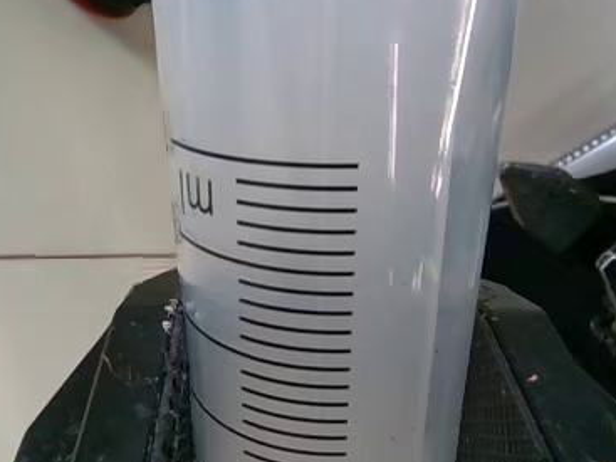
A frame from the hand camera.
Q: What's the z-distance of the point at (195, 187) from the camera?
A: I'd say 7cm.
Q: how far away is the point at (334, 279) from the camera in this shot
A: It's roughly 7cm from the lens.
Q: Give me the direct distance from the point at (296, 83) to the point at (460, 182).
A: Roughly 2cm in a straight line.
Q: i need the depth for the point at (467, 227)
A: Around 7cm.
